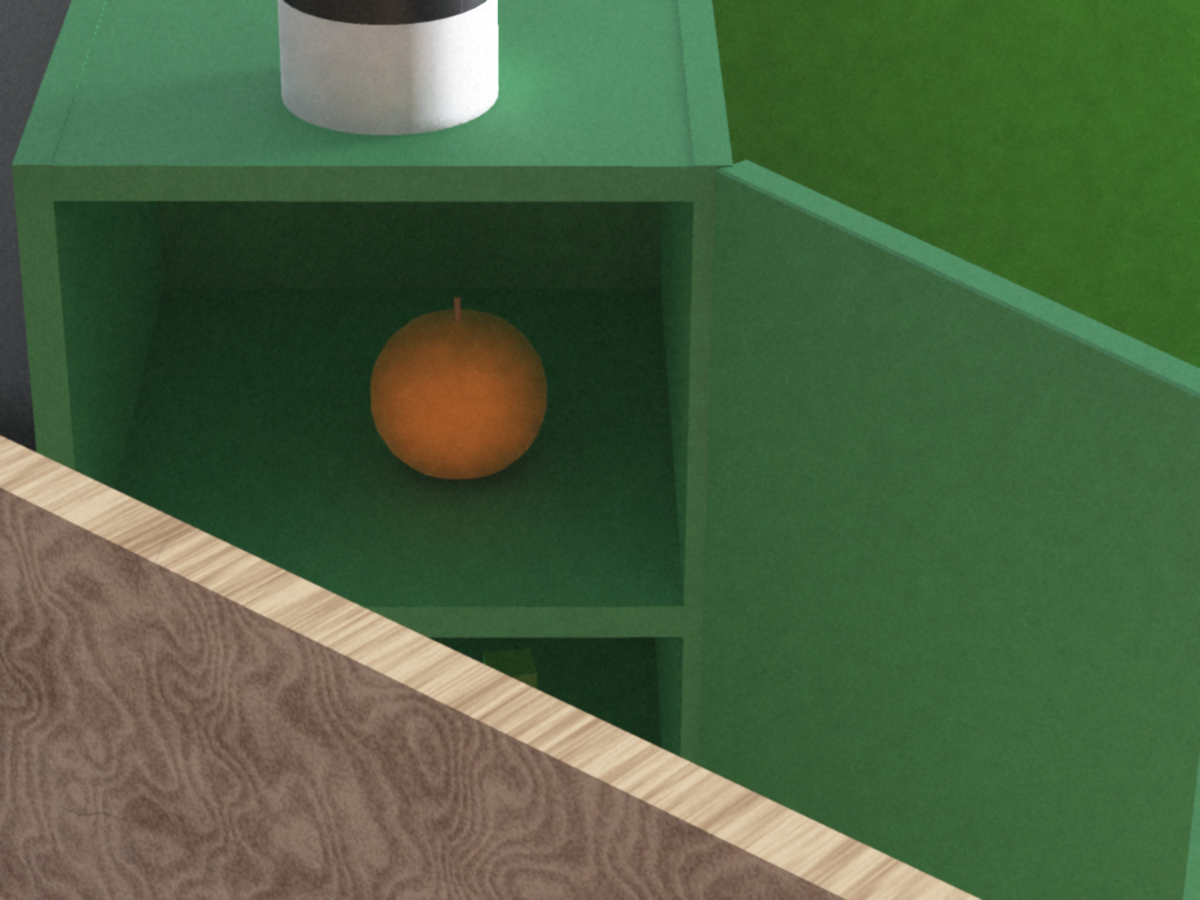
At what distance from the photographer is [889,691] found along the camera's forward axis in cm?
109.1

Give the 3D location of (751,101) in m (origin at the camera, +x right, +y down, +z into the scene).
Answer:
(0.097, -0.223, 2.061)

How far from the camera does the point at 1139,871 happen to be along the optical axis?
1.020 meters

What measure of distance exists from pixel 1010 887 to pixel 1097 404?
0.190 m

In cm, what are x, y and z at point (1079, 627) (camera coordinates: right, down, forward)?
(15.0, 5.6, 100.7)

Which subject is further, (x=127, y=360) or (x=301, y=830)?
(x=127, y=360)

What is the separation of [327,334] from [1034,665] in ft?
1.403

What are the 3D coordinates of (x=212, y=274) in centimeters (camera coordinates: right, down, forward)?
(-16.7, -7.6, 138.8)

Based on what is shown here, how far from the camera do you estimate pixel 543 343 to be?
1347mm

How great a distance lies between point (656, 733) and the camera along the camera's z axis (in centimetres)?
140.0

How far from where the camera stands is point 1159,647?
981 millimetres

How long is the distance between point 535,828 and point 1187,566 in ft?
0.857

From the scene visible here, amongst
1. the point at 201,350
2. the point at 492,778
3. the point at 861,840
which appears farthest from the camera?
the point at 201,350

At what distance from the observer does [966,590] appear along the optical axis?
1044mm

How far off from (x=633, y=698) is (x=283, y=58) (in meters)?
0.415

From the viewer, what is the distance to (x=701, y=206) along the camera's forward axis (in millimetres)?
1086

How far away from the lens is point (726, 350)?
1103 mm

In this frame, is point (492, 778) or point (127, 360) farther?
point (127, 360)

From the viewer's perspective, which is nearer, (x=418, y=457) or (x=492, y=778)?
(x=492, y=778)

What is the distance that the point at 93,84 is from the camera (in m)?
1.139

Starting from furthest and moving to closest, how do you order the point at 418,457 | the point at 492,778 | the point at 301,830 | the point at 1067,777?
the point at 418,457
the point at 1067,777
the point at 301,830
the point at 492,778

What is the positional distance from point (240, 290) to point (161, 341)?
0.187ft

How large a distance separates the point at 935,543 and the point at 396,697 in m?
0.289
